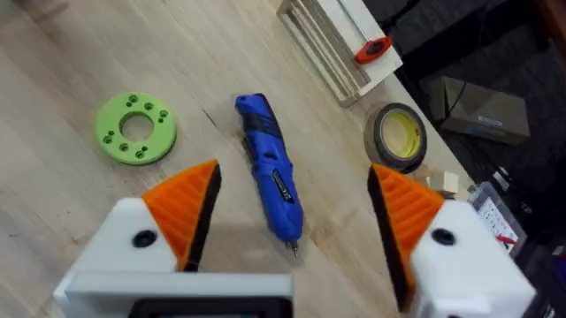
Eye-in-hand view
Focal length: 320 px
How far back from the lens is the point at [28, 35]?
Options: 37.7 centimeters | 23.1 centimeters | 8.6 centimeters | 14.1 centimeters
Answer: 37.7 centimeters
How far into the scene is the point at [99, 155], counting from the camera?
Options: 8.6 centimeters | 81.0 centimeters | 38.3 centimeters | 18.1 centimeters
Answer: 38.3 centimeters
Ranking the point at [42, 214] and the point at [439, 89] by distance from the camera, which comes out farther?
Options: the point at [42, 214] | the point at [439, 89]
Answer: the point at [439, 89]
